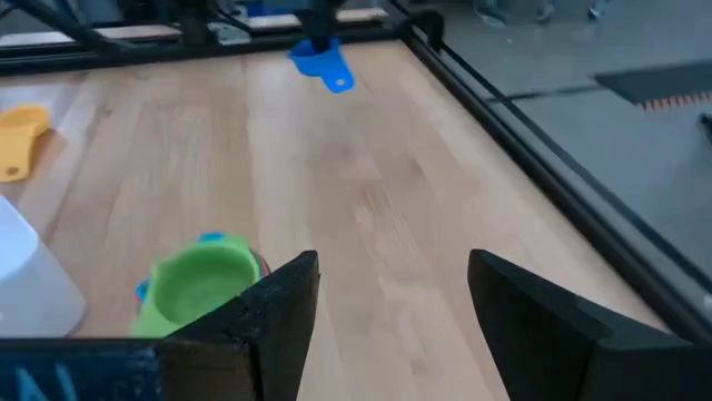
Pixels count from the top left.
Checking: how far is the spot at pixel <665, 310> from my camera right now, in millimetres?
Close to 278 millimetres.
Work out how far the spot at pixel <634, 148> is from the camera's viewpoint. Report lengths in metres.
1.910 metres, roughly.
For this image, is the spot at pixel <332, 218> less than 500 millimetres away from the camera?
Yes.
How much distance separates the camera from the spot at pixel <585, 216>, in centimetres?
34.1 centimetres, roughly.
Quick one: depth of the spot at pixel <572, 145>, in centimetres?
It's 192.2 centimetres away.
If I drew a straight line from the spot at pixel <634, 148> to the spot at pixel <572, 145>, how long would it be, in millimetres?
It's about 331 millimetres.
